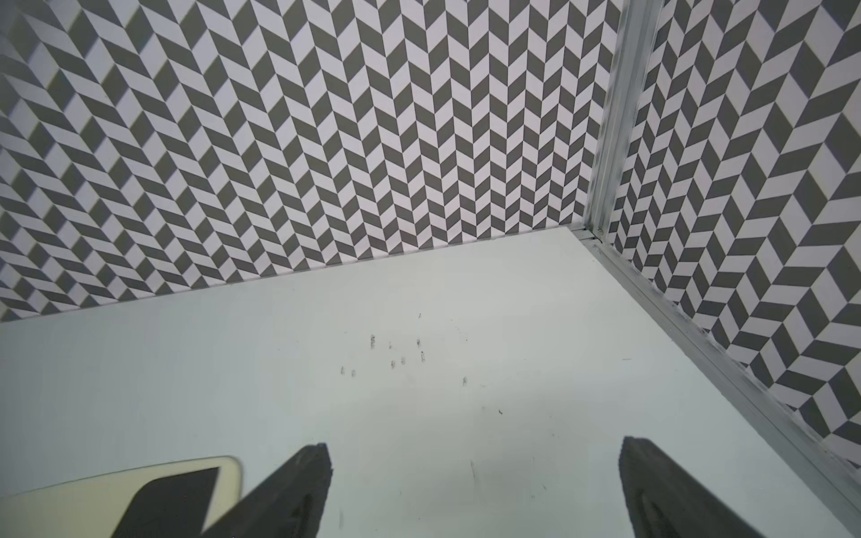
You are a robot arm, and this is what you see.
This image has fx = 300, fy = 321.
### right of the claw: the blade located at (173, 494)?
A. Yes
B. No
B

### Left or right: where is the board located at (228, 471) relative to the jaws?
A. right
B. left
B

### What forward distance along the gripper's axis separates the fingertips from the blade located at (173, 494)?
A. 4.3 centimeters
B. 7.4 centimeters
B

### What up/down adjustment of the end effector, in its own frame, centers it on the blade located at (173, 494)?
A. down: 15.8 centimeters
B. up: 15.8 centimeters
A

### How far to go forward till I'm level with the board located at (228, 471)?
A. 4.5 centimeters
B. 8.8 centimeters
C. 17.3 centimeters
B

